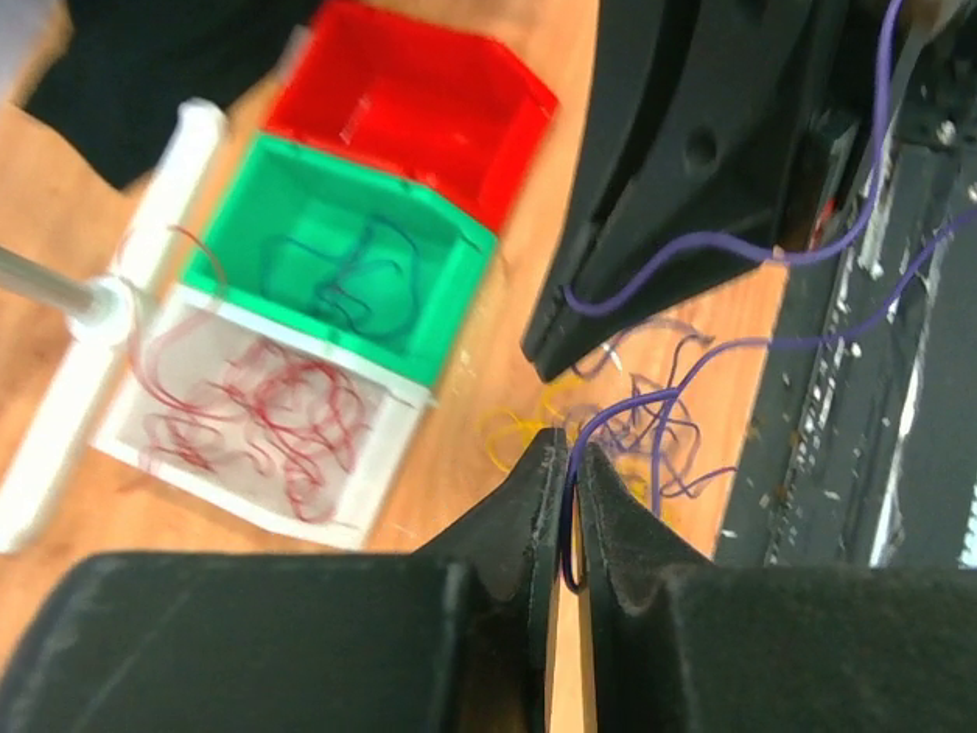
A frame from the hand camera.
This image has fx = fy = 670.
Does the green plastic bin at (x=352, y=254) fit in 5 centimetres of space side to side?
no

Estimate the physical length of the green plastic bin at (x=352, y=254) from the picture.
around 18.3 centimetres

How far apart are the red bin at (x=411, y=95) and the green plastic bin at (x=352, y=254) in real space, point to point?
around 14.5 centimetres

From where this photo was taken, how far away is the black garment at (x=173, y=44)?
around 54.2 centimetres

